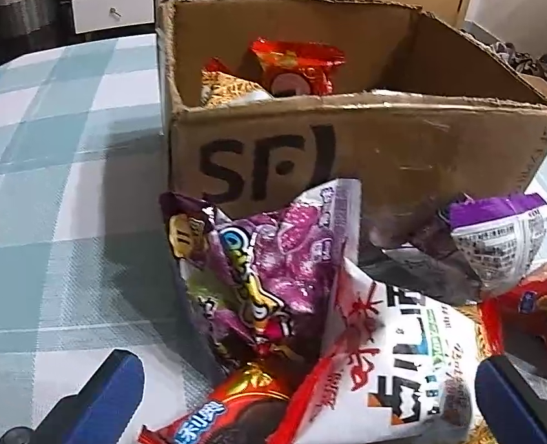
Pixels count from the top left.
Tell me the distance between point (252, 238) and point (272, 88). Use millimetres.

roughly 198 millimeters

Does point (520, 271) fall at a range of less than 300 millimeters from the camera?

yes

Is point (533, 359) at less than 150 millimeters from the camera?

no

